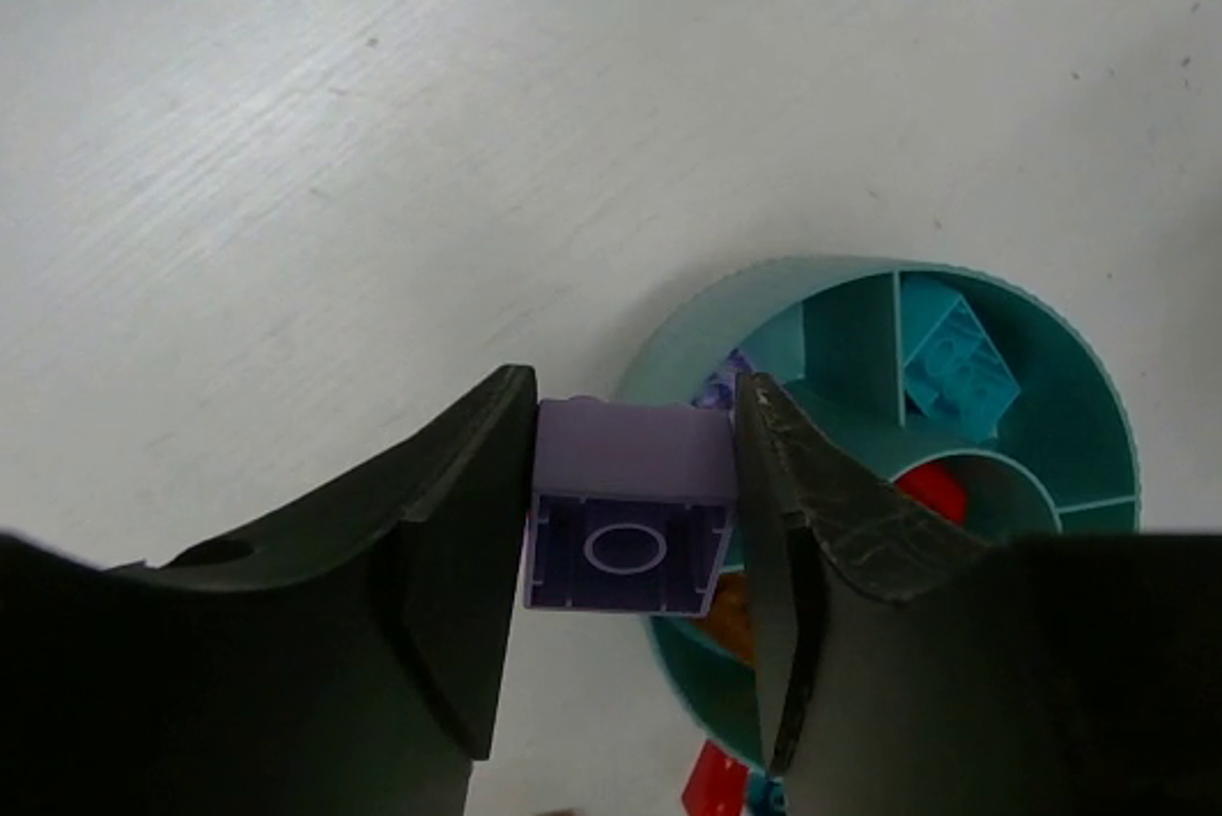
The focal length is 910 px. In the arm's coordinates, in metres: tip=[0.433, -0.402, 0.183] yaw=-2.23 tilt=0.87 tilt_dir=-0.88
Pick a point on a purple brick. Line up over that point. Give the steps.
Purple brick: at (632, 488)
Going straight down, the gripper lands at: (632, 390)
Gap right in the picture ≈ -0.004 m
Gap up in the picture ≈ -0.011 m
Picture right, in the arm's axes = (cos(yaw), sin(yaw)) = (cos(-2.23), sin(-2.23)) = (-0.612, -0.790)
Picture up, in the arm's axes = (-sin(yaw), cos(yaw)) = (0.790, -0.612)
Move = gap right · picture right + gap up · picture up = -0.004 · (-0.612, -0.790) + (-0.011) · (0.790, -0.612) = (-0.006, 0.010) m
Target = tip + move = (0.433, -0.402) + (-0.006, 0.010) = (0.427, -0.392) m
Length of the move = √((-0.006)² + 0.010²) = 0.012 m
Already lined up (within 0.02 m)? 0.012 < 0.02, so yes
